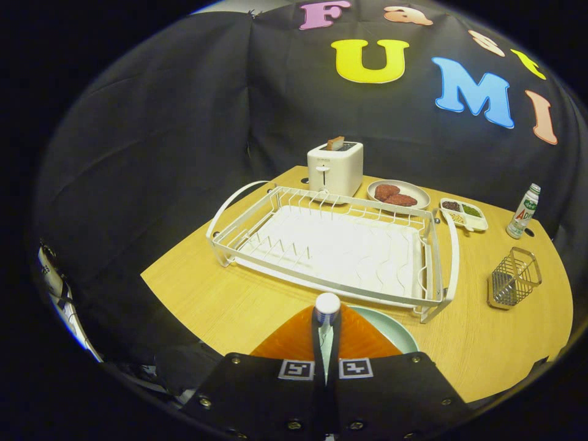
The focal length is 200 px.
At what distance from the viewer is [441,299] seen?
0.581ft

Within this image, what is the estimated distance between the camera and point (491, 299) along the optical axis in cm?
19.3

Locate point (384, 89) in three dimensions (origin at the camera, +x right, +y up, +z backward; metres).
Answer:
(0.307, 0.580, -0.541)

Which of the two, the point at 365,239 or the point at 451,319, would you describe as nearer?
the point at 451,319

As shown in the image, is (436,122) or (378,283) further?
(436,122)

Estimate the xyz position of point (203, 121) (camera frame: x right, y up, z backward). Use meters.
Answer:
(-0.410, 0.478, -0.694)

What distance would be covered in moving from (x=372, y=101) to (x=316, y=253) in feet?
2.22

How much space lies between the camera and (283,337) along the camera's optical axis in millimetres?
95

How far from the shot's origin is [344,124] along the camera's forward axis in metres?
0.71

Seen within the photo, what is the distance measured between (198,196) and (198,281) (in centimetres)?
57.5

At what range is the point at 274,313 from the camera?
28.8 cm

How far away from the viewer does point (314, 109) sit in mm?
731

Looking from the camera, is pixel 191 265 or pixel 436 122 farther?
pixel 436 122

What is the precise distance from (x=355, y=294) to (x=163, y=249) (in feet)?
2.68

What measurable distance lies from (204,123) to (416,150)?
2.857 ft

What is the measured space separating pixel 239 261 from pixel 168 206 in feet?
1.82

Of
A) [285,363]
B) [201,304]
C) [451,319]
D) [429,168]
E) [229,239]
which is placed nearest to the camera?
[285,363]

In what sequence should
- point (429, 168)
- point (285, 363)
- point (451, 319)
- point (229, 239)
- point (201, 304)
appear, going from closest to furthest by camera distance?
point (285, 363), point (451, 319), point (201, 304), point (229, 239), point (429, 168)

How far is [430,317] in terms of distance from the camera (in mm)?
200

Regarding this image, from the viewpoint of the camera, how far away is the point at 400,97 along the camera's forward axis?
530 millimetres

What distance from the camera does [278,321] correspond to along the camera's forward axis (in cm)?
27.2

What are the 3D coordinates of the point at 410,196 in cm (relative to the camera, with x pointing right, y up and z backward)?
(38.7, 9.9, -58.9)

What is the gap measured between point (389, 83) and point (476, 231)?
672 millimetres
